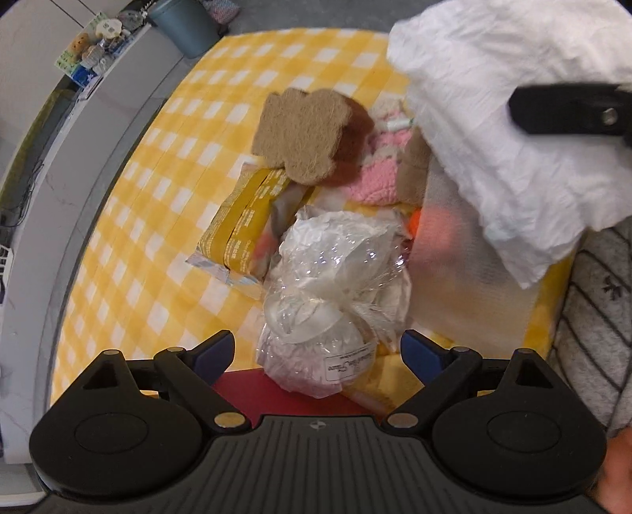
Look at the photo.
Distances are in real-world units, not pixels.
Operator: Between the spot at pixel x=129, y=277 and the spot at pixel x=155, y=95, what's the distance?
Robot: Looks like 1.423 m.
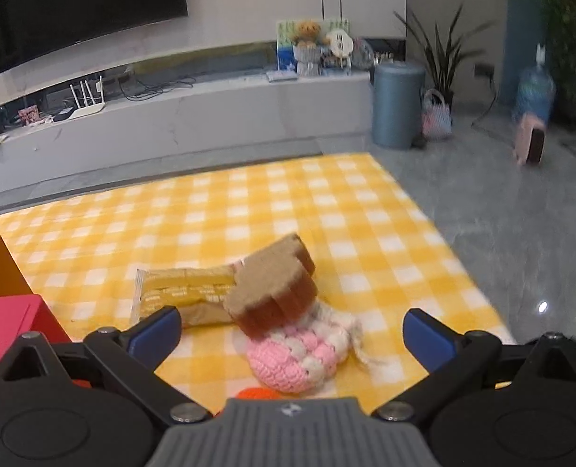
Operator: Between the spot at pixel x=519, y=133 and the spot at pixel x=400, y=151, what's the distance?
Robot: Looks like 0.661 m.
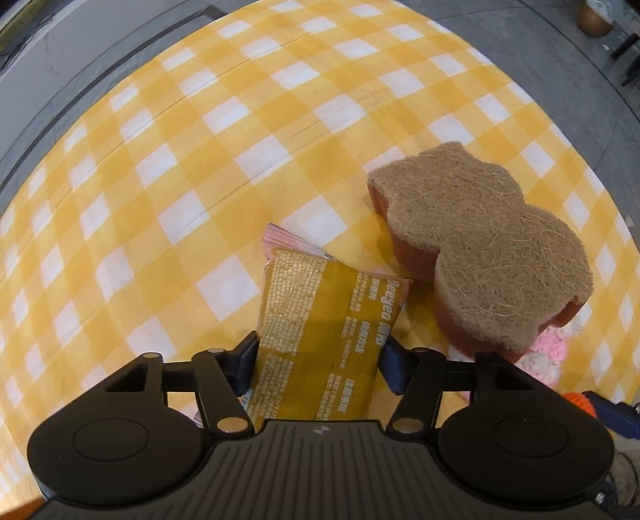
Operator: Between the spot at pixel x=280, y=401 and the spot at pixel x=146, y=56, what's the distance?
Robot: Looks like 1.197 m.
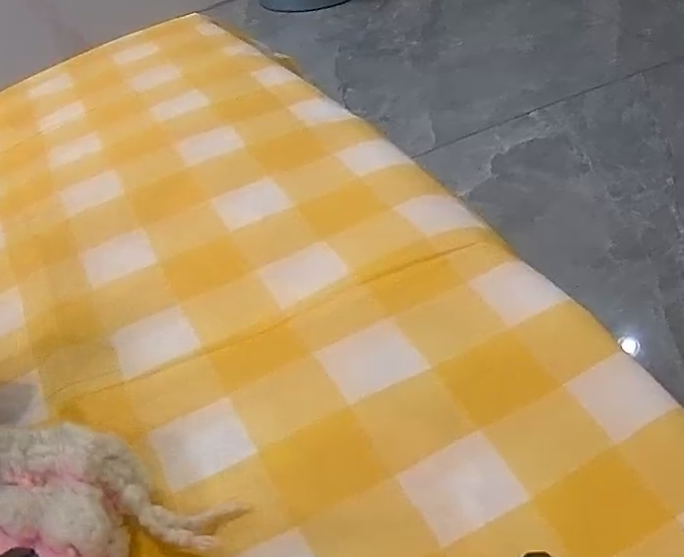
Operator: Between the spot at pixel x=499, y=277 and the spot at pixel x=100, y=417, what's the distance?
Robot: Looks like 0.148 m.
